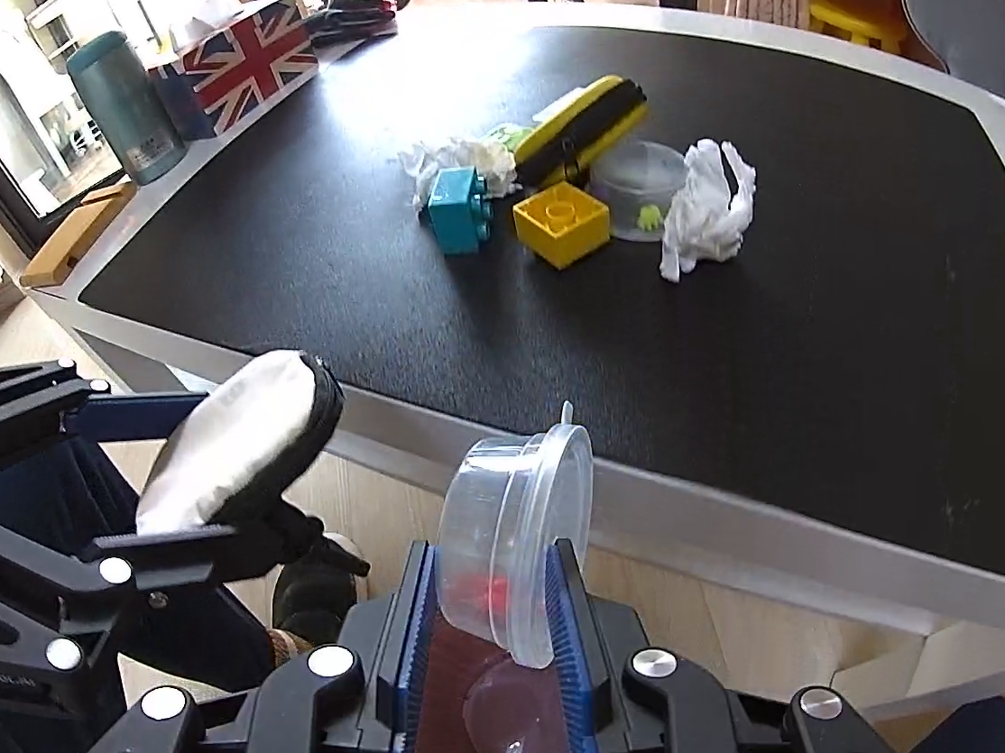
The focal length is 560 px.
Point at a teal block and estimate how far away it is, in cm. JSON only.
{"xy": [456, 208], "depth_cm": 24.1}
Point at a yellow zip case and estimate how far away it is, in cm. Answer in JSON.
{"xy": [583, 118], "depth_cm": 22.0}
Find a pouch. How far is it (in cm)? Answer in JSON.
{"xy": [240, 456], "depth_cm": 14.8}
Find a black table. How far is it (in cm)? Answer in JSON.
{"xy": [759, 380], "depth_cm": 19.7}
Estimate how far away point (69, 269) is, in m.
0.370
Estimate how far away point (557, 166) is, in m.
0.240
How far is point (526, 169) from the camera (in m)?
0.251
